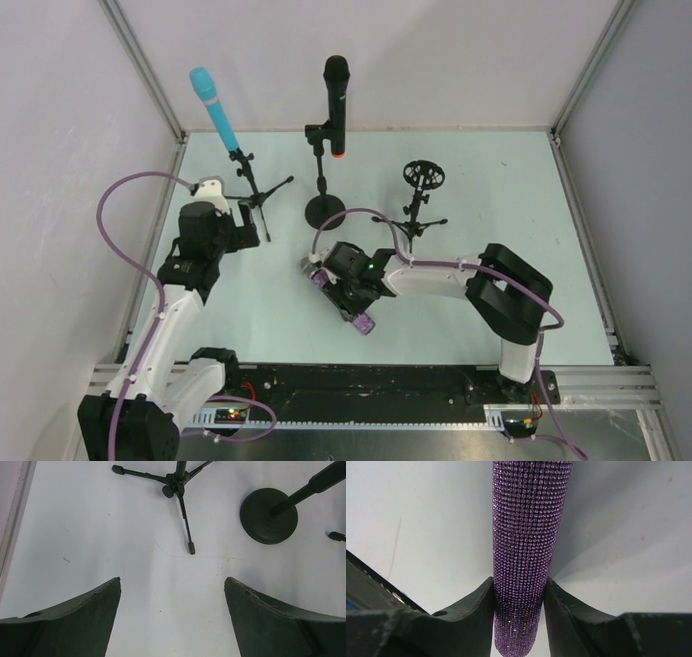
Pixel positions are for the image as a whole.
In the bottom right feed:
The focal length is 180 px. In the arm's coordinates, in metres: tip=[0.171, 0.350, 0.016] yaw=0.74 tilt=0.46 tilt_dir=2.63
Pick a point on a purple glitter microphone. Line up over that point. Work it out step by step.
Purple glitter microphone: at (529, 530)
Going straight down, the gripper lands at: (520, 579)
Gap right in the picture ≈ 0.011 m
Gap up in the picture ≈ 0.055 m
Picture right, in the arm's axes = (cos(yaw), sin(yaw)) = (cos(0.74), sin(0.74)) = (0.738, 0.674)
Picture up, in the arm's axes = (-sin(yaw), cos(yaw)) = (-0.674, 0.738)
Move = gap right · picture right + gap up · picture up = 0.011 · (0.738, 0.674) + 0.055 · (-0.674, 0.738) = (-0.029, 0.048) m
New position = tip + move = (0.171, 0.350) + (-0.029, 0.048) = (0.142, 0.398) m
Distance to move = √((-0.029)² + 0.048²) = 0.056 m
Lined up to begin with (within 0.02 m)? 0.056 ≥ 0.02, so no
